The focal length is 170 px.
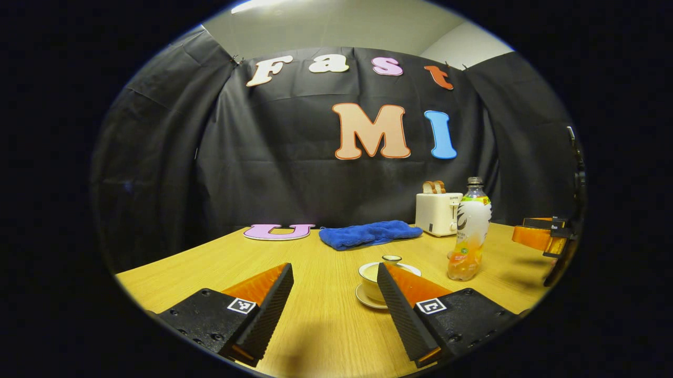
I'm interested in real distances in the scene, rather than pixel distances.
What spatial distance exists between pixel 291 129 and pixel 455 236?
32.86 inches

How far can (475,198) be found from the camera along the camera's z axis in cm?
19.0

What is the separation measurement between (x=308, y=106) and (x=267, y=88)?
11.48 inches

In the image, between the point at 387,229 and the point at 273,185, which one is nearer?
the point at 387,229

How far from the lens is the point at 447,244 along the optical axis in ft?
1.300

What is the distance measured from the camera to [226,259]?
32.4cm

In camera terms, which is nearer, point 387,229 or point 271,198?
point 387,229

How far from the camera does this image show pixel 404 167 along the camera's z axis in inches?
28.25

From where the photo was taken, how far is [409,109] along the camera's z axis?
2.291 feet

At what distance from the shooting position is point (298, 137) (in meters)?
0.719

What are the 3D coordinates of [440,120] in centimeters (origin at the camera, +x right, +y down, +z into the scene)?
(57.1, -44.0, 69.8)

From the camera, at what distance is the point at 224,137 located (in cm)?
66.4

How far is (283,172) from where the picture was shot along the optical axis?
736mm

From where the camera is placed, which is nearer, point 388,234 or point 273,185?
point 388,234

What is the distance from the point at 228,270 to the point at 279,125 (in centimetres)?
70.4

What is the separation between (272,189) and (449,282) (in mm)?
745

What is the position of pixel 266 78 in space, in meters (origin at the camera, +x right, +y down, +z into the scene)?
(-0.384, -0.732, 0.685)
